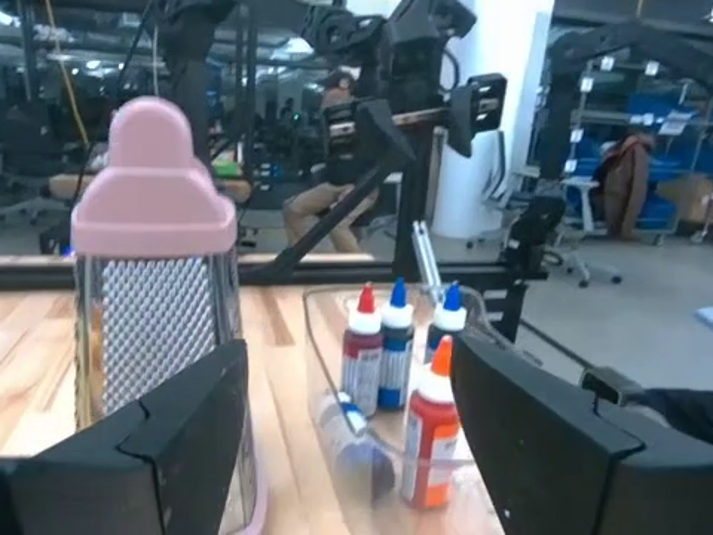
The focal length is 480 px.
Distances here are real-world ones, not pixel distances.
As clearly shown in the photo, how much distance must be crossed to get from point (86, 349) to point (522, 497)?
8.44 inches

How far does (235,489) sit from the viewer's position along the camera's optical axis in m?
0.27

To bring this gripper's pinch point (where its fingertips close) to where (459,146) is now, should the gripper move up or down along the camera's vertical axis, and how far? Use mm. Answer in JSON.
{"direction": "up", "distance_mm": 135}

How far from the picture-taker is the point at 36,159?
3.68 meters

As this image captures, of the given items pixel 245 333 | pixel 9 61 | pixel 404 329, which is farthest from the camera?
pixel 9 61

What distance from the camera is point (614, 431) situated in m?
0.07

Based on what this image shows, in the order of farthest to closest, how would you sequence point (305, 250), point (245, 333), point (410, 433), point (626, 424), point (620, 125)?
point (620, 125), point (305, 250), point (245, 333), point (410, 433), point (626, 424)

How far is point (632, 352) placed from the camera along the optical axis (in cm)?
250.3

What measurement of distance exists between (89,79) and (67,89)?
0.20 metres

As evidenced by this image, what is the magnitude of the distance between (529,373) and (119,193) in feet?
0.62

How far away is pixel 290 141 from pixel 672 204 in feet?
13.16

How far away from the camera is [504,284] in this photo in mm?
862

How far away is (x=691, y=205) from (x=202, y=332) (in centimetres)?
545.6

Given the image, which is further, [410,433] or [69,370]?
[69,370]

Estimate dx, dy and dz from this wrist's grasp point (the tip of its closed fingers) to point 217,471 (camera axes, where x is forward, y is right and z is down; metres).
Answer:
(-0.030, -0.023, 0.015)

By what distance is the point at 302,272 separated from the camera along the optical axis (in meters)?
0.79

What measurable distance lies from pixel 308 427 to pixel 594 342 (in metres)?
2.51

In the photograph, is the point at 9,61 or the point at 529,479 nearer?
the point at 529,479

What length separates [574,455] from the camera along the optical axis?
68 mm

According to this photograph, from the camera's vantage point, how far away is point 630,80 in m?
4.47

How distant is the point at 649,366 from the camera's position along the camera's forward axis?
2.37m

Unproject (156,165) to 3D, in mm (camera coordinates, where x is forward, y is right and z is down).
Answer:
(212, -91, -46)

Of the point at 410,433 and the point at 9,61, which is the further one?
the point at 9,61

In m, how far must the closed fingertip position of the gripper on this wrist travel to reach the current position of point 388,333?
0.33

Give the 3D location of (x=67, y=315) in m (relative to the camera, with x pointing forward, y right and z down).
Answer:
(0.587, -0.374, 0.062)

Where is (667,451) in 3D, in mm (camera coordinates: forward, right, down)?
(62, 38, 22)

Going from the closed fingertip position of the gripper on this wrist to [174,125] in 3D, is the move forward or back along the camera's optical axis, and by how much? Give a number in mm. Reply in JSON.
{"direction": "forward", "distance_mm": 102}
